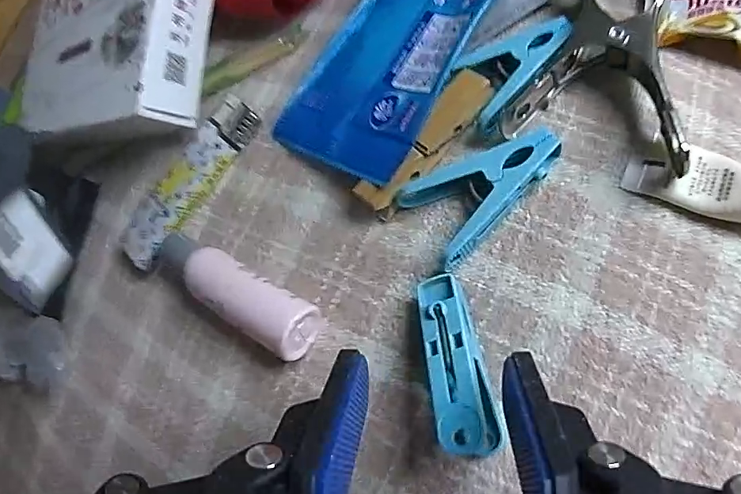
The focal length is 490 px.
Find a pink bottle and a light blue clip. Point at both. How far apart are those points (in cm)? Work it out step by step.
Pink bottle: at (249, 295), depth ≈ 14.7 cm
Light blue clip: at (457, 374), depth ≈ 13.6 cm
Offset in the image plane ≈ 6.9 cm
Depth offset = 14.7 − 13.6 = 1.1 cm
Straight-line distance = √(offset in the image plane² + depth offset²) = √(6.9² + 1.1²) = 7.0 cm
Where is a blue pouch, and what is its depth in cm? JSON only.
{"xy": [408, 42], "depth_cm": 17.2}
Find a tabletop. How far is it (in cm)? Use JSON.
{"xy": [709, 343], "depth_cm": 13.0}
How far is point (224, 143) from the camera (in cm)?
18.4
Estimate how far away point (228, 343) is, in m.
0.163
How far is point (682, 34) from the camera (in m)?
0.155
